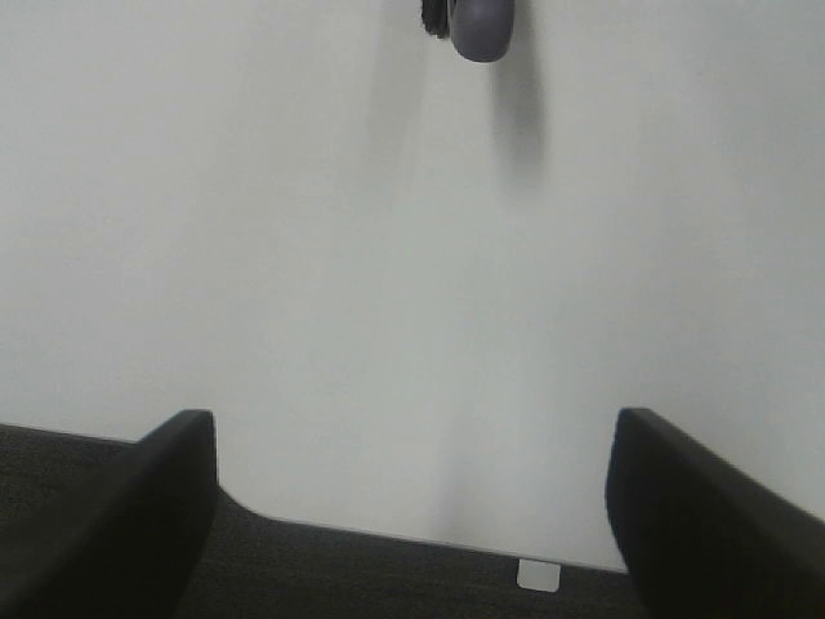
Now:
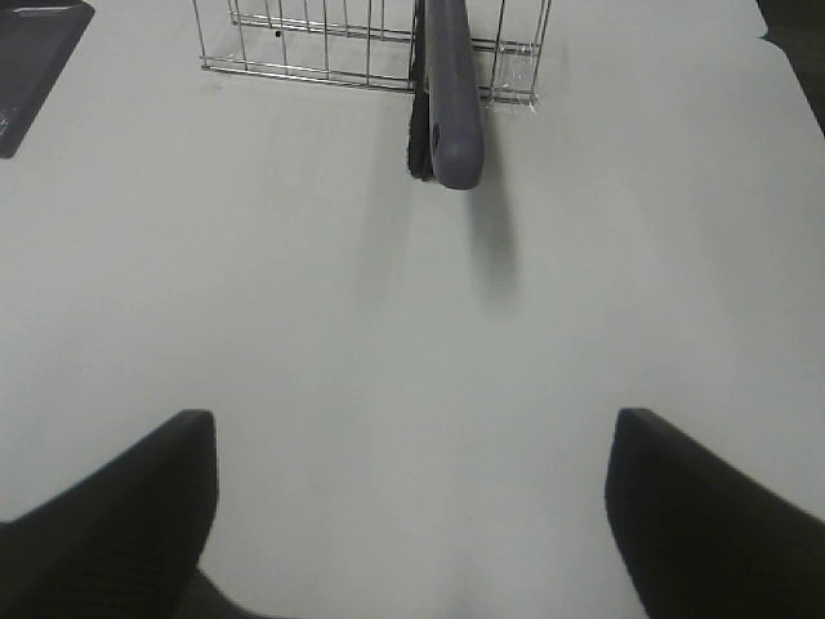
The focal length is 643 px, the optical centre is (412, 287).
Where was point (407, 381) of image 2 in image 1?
[419, 276]
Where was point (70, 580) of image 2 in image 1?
on the gripper
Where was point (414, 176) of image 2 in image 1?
[429, 31]
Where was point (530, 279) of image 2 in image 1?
[559, 159]
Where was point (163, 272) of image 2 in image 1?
[147, 149]
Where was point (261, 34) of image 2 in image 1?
out of view
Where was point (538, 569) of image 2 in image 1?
[550, 476]
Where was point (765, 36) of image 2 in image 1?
out of view
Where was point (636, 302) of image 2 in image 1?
[677, 186]
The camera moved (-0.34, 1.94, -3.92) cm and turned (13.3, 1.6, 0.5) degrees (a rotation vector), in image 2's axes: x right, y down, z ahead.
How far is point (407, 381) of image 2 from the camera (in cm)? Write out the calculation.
Match in image 1: (419, 276)
Lens distortion: small
Without the rotation = (419, 276) rotated by (-13.3, -1.6, -0.5) degrees = (401, 427)
Shift in y = 427 - 381 = 46 px
Pixels from centre = 427 - 287 = 140 px
Depth = (focal length * move down - pixels from centre * move ahead) / shift = (643 * 1.94 - 140 * (-3.92)) / 46 = (1247.42 - (-548.8)) / 46 = 1796.22 / 46 = 39.0 cm
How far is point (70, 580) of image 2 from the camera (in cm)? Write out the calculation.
Match in image 1: it moves with the camera, so can't triangulate
Estimated depth ~ 7.1 cm
